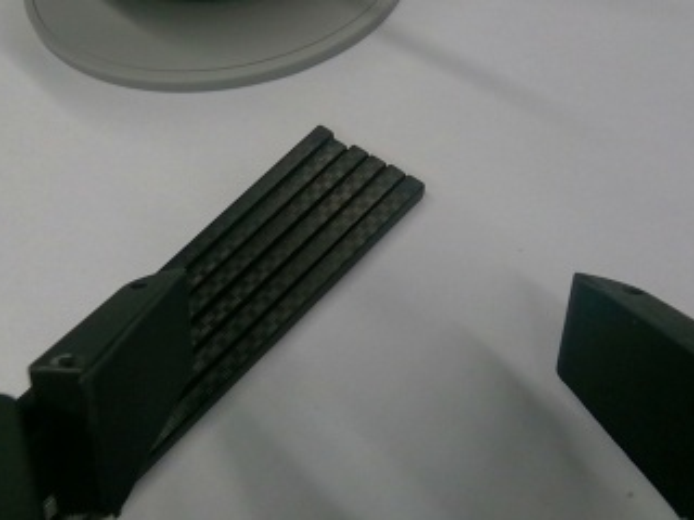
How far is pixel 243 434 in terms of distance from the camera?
0.11m

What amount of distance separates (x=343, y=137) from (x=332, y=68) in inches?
1.31

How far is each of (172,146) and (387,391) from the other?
101 mm

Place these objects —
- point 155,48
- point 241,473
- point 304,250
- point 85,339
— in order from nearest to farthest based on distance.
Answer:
point 85,339 → point 241,473 → point 304,250 → point 155,48

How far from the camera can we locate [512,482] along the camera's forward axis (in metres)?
0.10

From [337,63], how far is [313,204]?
0.07 meters

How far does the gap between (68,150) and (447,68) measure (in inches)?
5.14

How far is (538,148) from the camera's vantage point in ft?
0.48

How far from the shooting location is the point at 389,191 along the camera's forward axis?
13.4 cm

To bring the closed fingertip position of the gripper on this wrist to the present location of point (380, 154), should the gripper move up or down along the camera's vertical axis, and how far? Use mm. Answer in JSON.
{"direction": "up", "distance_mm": 39}

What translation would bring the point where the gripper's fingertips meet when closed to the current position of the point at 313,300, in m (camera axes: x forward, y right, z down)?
(0.007, -0.013, 0.004)

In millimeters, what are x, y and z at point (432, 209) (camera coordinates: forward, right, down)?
(136, 24, -15)

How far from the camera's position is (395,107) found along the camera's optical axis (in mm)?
157

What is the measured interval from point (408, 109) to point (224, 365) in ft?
0.33

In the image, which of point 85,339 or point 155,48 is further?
point 155,48

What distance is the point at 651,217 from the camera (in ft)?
0.44

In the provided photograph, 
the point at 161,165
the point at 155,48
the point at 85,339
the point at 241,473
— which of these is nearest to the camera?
the point at 85,339

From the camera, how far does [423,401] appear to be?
11.0cm

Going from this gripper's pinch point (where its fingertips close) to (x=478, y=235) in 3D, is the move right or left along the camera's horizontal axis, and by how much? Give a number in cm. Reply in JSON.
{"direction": "right", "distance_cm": 3.2}

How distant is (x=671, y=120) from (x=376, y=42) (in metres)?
0.10

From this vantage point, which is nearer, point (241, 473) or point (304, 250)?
point (241, 473)

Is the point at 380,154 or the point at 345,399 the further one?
the point at 380,154

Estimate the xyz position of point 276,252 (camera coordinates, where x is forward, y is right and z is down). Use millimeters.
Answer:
(125, -19, -2)

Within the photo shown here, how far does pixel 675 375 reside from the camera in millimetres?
66

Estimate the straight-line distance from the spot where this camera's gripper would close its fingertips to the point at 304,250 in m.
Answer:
0.02

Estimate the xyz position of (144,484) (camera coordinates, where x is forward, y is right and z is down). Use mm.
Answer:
(101, -44, 49)

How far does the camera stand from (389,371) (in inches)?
4.47
